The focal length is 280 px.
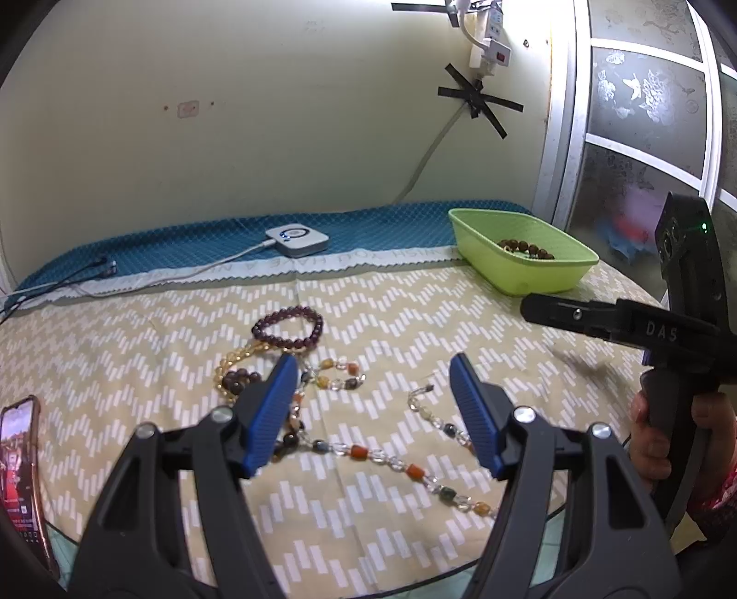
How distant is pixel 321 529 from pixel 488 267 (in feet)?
0.932

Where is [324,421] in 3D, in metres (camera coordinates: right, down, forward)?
(-0.028, 0.077, 0.155)

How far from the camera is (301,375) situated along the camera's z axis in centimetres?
18.4

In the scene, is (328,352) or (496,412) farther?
(328,352)

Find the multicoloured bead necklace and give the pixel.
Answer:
[369,454]

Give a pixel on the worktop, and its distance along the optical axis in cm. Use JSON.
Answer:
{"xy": [415, 323], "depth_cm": 23.8}

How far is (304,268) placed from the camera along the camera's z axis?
0.309 m

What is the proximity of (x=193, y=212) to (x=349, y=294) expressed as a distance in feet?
1.015

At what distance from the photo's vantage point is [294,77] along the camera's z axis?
32.0 centimetres

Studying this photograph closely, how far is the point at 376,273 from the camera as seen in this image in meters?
0.304

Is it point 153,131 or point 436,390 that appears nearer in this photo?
point 436,390

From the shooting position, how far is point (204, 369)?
0.176 meters

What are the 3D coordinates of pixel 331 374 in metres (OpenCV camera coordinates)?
(-0.027, 0.056, 0.186)

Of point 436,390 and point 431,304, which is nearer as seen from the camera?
point 436,390

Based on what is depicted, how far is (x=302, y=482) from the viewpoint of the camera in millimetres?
121

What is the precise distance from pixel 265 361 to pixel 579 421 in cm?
23.5

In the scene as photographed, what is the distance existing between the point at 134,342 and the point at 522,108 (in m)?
0.757

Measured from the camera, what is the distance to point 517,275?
25.8 centimetres

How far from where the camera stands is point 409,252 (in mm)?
365
